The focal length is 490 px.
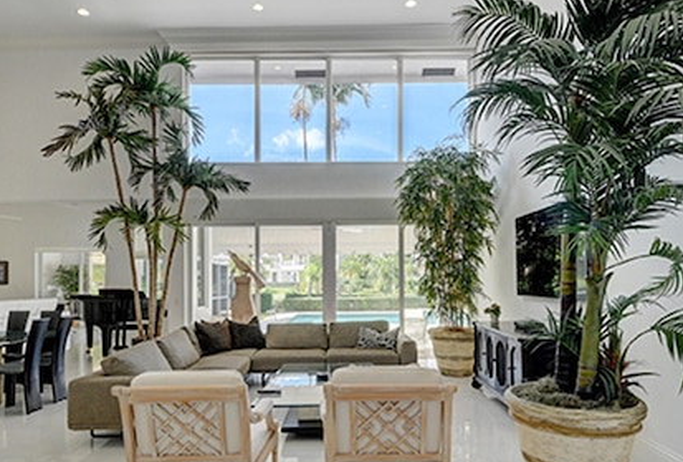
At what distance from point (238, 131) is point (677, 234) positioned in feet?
21.1

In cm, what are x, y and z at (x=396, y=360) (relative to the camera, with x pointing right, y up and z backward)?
(65, -156, -576)

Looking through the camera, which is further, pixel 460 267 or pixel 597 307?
pixel 460 267

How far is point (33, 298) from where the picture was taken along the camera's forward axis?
12.5m

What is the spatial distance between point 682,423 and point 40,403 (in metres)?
5.75

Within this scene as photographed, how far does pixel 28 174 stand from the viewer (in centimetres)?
809

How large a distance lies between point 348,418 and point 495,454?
5.71ft

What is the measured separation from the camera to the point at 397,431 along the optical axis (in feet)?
8.15

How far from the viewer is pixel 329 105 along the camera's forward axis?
8.15 m

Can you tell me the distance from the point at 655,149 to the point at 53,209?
13.5 m

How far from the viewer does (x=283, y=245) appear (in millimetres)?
8081

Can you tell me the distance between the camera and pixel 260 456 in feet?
8.83

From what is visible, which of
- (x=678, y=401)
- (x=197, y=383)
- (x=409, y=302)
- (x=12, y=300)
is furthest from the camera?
(x=12, y=300)

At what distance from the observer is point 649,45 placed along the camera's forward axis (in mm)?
2541

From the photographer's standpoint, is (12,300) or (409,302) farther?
(12,300)

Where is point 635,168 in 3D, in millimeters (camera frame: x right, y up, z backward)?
(1542, 318, -2623)

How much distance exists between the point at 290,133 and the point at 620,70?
6124 millimetres

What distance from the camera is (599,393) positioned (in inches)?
109

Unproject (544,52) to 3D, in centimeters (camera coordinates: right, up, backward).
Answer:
(109, 94, -274)

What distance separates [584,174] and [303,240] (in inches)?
235

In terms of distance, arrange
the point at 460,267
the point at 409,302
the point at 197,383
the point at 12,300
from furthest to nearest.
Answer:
the point at 12,300 → the point at 409,302 → the point at 460,267 → the point at 197,383

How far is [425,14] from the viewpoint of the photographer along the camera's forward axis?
7598 millimetres

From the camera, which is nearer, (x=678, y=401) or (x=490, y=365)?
(x=678, y=401)
